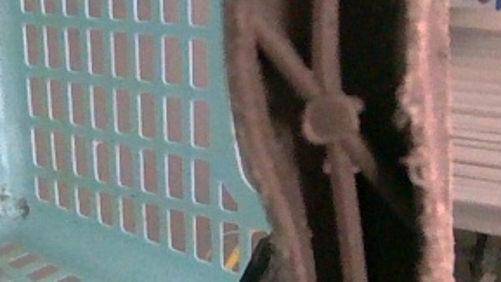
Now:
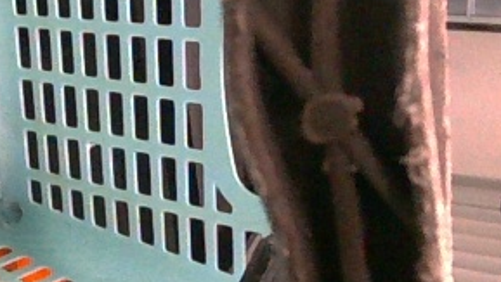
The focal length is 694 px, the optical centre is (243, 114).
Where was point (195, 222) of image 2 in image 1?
[200, 220]
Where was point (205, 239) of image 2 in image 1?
[211, 237]
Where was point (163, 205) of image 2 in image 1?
[170, 202]
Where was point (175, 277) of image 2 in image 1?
[181, 275]
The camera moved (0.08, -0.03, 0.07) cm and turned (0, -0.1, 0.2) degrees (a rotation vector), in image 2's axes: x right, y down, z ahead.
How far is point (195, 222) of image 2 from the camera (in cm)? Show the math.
In image 1: (200, 220)
Lens distortion: small
Without the rotation = (200, 220) rotated by (0, 0.1, -0.2) degrees = (202, 220)
Parallax in x = 202 − 195 = 7 px, too small to triangulate
Depth ≈ 31.4 cm
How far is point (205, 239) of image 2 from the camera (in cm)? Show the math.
In image 1: (211, 237)
Lens distortion: small
Without the rotation = (211, 237) rotated by (0, 0.1, -0.2) degrees = (213, 237)
Parallax in x = 213 − 205 = 8 px, too small to triangulate
Depth ≈ 31.3 cm
